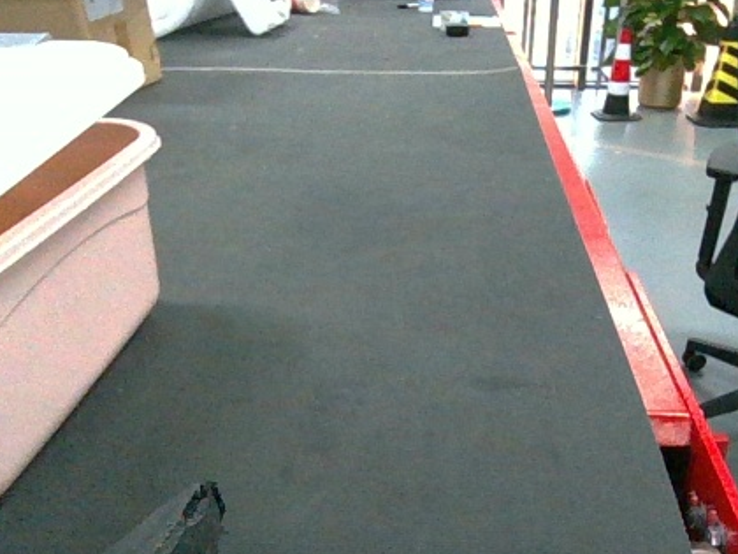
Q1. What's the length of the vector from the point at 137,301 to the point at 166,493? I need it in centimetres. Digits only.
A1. 18.7

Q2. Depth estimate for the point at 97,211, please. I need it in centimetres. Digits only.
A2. 47.3

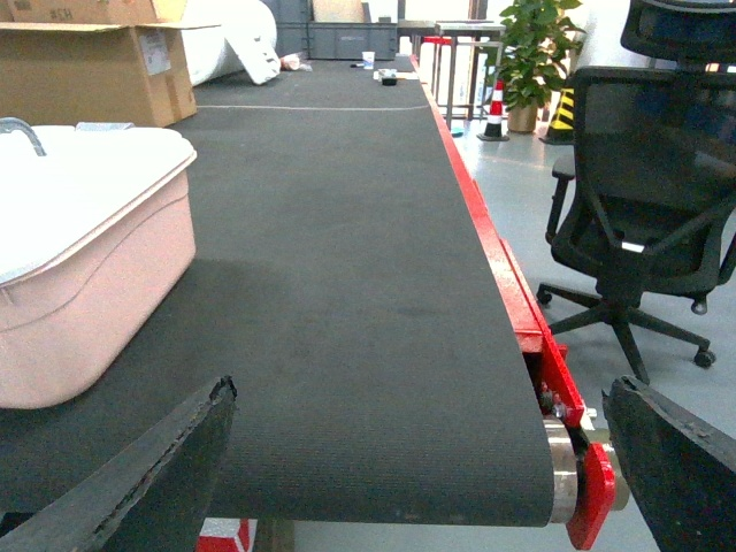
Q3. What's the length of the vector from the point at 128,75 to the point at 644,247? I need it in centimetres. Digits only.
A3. 145.5

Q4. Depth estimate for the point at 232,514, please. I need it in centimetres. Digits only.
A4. 35.9

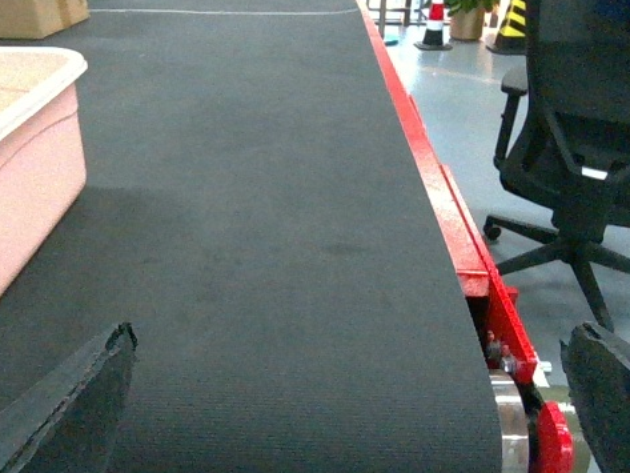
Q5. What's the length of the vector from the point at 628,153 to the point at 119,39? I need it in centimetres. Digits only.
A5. 128.6

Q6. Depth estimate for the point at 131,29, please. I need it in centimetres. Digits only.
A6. 128.6

